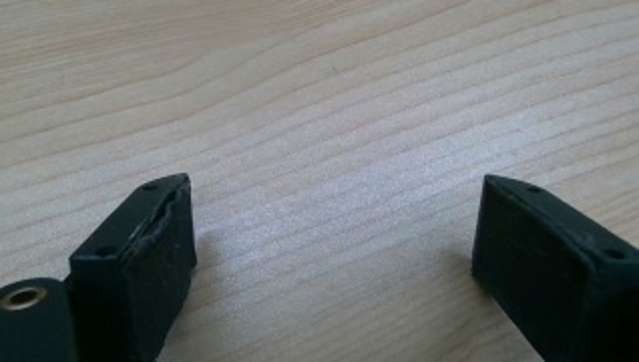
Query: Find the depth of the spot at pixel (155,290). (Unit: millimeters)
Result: 71 millimetres
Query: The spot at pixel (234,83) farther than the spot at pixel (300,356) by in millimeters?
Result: 36 millimetres
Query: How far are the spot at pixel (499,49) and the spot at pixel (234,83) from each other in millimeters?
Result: 86 millimetres
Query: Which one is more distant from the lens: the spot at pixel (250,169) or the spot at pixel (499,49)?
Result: the spot at pixel (499,49)
